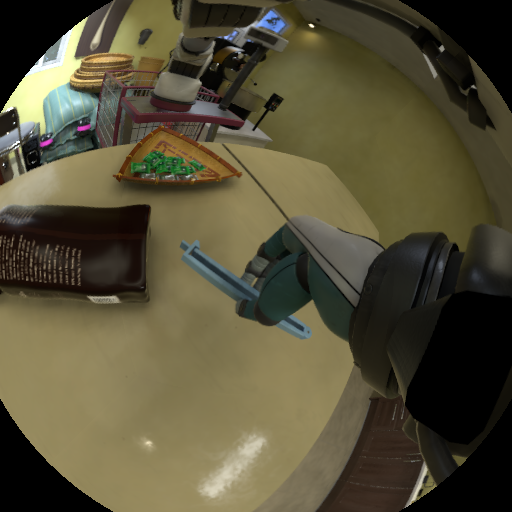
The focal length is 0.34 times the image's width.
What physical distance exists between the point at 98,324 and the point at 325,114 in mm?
2916

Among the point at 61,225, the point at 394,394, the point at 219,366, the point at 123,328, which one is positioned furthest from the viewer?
the point at 219,366

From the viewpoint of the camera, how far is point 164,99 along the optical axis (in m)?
0.339

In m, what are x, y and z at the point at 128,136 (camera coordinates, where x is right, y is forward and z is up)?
(-0.463, 0.417, 0.434)

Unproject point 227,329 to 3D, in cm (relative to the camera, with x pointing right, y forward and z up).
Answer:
(-4.0, 23.4, -10.4)

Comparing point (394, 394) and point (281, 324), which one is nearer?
point (394, 394)

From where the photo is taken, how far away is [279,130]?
2.285 metres

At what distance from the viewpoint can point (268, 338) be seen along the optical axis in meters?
0.261

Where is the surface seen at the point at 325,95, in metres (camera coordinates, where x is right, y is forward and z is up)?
(0.986, 1.627, 2.278)

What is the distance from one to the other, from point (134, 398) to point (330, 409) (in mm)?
346

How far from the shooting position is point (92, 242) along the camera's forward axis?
12.5cm

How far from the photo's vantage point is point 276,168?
617 millimetres

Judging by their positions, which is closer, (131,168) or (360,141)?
(131,168)

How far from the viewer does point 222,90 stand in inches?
42.83

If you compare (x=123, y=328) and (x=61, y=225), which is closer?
(x=61, y=225)

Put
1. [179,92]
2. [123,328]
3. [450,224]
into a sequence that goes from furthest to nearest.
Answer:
1. [450,224]
2. [179,92]
3. [123,328]

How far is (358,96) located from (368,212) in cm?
173.2

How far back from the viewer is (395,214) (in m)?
1.934

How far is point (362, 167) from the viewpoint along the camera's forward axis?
1.927 meters

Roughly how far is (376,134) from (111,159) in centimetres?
273.0

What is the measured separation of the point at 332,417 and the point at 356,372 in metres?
0.636

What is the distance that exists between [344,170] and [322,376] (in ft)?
8.510

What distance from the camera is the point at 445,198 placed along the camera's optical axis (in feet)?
4.349
